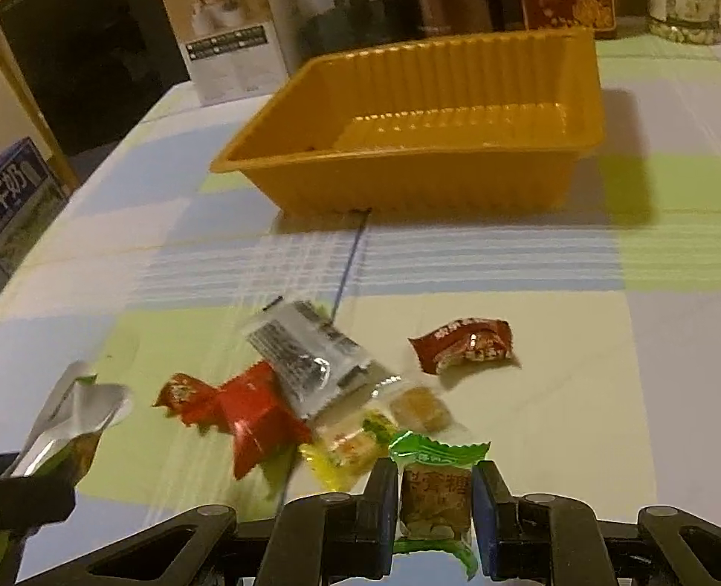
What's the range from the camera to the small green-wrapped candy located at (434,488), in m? About 0.123 metres.
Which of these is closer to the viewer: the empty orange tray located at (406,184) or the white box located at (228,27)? The empty orange tray.
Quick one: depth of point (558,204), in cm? About 35.6 centimetres.
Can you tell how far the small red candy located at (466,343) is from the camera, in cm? About 27.1 centimetres.
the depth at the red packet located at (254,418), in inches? About 10.1 inches.
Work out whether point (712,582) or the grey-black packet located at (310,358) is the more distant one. The grey-black packet located at (310,358).
